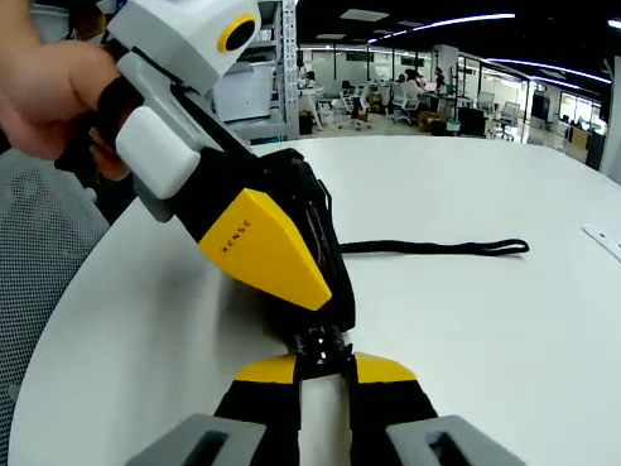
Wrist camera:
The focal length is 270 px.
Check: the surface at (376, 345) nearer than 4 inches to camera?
no
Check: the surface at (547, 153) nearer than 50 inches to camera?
yes
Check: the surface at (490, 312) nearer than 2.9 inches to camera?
no
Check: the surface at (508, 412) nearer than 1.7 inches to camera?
no
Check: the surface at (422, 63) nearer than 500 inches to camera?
yes
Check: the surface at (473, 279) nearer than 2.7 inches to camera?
no
